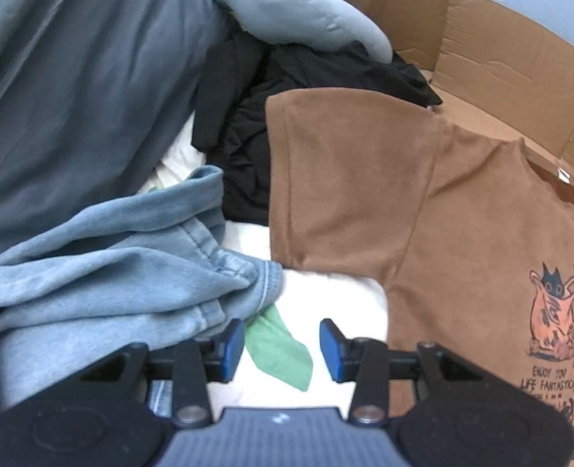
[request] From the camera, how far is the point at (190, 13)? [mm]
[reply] 260 millimeters.
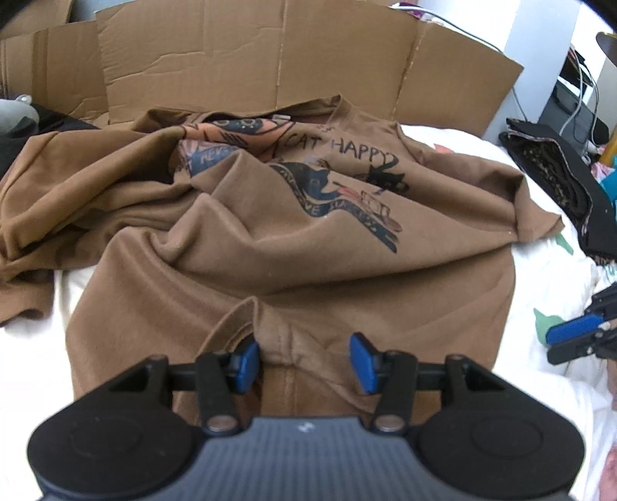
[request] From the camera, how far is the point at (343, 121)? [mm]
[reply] 379 millimeters.
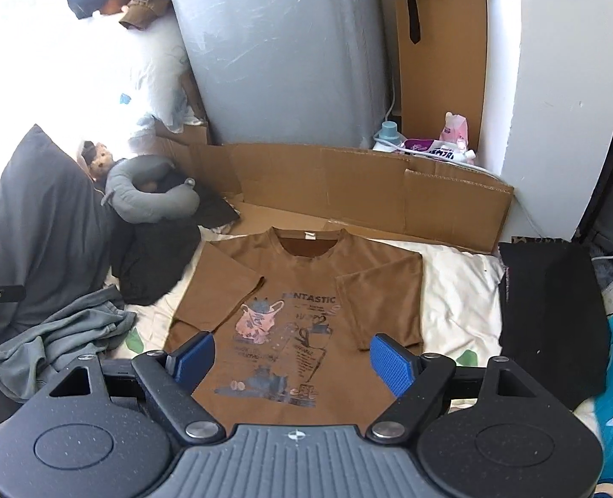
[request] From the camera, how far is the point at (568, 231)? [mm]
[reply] 564 millimeters.
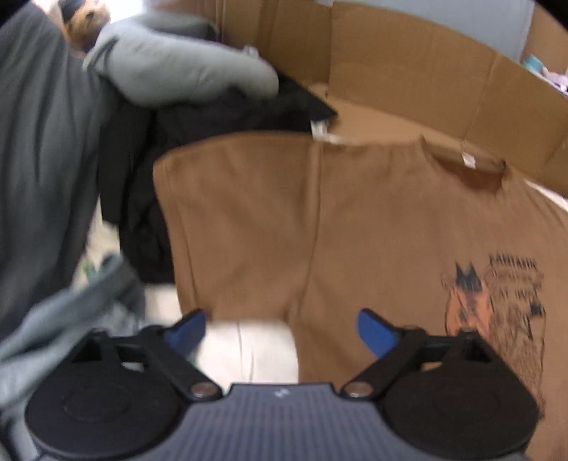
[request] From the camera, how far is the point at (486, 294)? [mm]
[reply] 252 millimeters.
